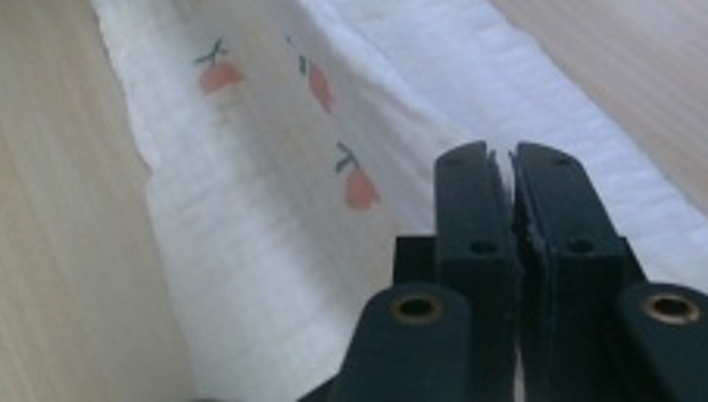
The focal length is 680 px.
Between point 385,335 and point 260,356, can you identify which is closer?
point 385,335

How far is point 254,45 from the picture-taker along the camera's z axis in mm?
275

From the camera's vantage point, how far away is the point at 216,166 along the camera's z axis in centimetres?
24.0

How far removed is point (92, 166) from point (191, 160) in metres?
0.037

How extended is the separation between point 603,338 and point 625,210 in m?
0.139

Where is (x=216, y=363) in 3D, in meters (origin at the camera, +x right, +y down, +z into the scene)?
(-0.037, 0.045, 0.197)

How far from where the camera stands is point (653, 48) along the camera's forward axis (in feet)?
0.792

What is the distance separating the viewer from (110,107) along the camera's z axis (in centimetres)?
26.9

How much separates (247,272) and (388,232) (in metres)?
0.044

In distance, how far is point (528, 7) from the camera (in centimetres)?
26.6

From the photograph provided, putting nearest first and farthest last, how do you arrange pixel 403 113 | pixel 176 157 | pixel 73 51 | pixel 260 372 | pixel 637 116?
1. pixel 403 113
2. pixel 260 372
3. pixel 637 116
4. pixel 176 157
5. pixel 73 51

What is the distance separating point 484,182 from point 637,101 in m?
0.162

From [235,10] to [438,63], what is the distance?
10.0 centimetres

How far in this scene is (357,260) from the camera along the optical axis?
207mm

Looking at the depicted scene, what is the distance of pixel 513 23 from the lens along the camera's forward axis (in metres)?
0.261

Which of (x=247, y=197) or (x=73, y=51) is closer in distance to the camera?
(x=247, y=197)

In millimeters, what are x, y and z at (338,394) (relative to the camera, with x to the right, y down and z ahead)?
(-1, 16, 59)

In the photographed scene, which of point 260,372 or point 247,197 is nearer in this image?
point 260,372

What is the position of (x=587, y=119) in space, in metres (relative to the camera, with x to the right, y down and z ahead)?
(0.081, -0.028, 0.225)

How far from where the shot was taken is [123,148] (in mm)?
255

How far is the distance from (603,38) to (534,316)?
20.0 cm

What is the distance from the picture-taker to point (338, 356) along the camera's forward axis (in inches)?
7.47

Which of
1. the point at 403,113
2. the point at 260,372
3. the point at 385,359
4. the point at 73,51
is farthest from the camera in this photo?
the point at 73,51
